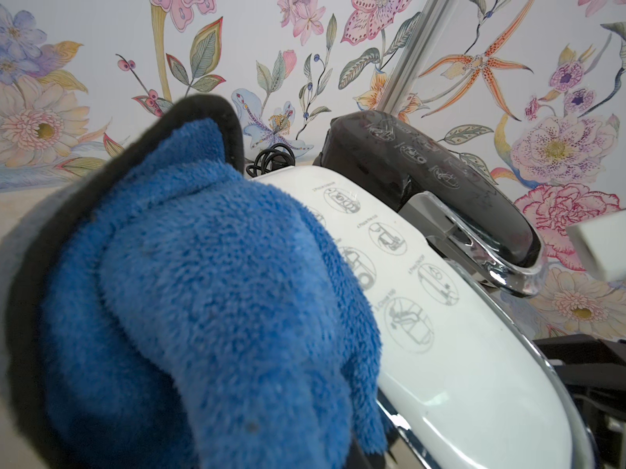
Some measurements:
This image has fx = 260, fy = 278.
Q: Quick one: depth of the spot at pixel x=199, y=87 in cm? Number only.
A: 40.1
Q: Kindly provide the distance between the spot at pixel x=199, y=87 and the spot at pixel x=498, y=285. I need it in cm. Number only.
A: 44.7
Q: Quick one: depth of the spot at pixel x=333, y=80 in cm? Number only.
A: 53.3
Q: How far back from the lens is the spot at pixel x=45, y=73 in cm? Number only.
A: 29.6
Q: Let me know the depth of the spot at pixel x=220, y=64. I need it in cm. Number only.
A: 39.6
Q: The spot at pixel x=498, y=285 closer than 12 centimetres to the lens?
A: nope
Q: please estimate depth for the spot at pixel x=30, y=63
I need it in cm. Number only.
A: 28.4
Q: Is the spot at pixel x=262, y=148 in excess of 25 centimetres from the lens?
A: yep
